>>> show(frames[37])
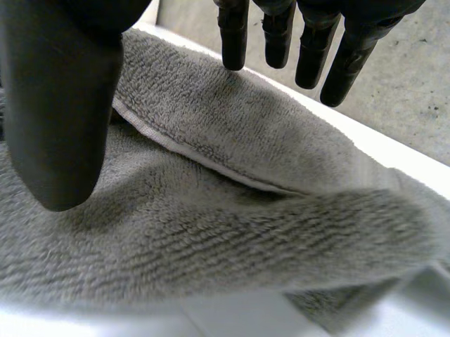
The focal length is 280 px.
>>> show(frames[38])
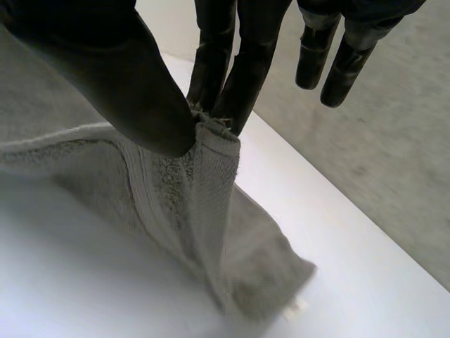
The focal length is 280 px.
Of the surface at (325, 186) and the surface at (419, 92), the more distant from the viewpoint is the surface at (325, 186).
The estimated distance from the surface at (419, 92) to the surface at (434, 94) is 25 millimetres.
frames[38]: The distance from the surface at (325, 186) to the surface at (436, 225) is 236 millimetres.
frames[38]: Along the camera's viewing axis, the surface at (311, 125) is 774 millimetres out.
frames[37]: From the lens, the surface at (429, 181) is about 398 millimetres away.
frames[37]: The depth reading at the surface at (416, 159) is 465 millimetres.
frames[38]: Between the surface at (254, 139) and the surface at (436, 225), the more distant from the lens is the surface at (254, 139).
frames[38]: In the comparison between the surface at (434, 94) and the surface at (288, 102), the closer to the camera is the surface at (434, 94).
